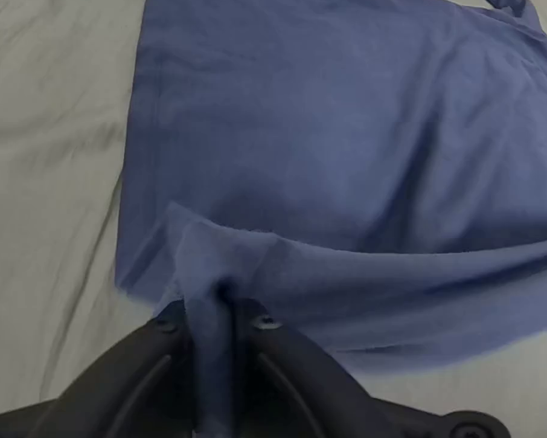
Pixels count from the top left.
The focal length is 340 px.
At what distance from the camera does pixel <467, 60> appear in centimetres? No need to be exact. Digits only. 30
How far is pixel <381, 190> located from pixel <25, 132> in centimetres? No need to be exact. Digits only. 24
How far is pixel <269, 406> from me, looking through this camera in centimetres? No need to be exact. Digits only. 8
